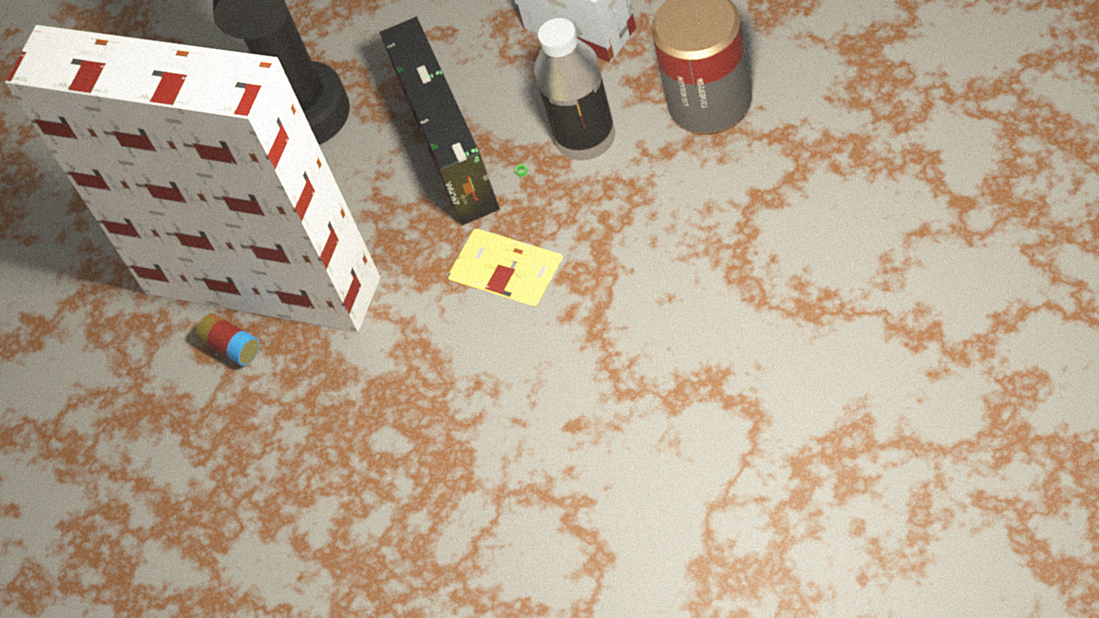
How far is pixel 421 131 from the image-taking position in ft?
5.690

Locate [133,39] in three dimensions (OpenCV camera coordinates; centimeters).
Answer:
(-31.1, -20.1, 146.8)

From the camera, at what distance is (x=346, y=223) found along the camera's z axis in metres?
1.597

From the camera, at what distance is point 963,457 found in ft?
4.902

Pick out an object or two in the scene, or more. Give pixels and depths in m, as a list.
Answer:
- box (440,121): 1.652 m
- battery (227,339): 1.646 m

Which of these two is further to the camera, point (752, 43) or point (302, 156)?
point (752, 43)

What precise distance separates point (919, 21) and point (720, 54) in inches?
8.60

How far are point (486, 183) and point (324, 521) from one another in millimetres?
317

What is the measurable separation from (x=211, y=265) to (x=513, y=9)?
39.1 cm

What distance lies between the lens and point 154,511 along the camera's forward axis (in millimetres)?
1601

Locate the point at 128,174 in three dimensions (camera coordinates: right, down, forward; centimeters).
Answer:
(-33.0, -10.5, 153.7)

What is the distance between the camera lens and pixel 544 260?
5.445 feet

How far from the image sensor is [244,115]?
4.623 ft

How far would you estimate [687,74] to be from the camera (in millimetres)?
1629

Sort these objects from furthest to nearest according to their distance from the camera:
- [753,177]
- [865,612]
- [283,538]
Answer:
1. [753,177]
2. [283,538]
3. [865,612]

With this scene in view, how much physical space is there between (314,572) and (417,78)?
1.420 feet

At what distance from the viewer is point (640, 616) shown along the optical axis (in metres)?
1.474

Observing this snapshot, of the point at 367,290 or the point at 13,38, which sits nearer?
the point at 367,290
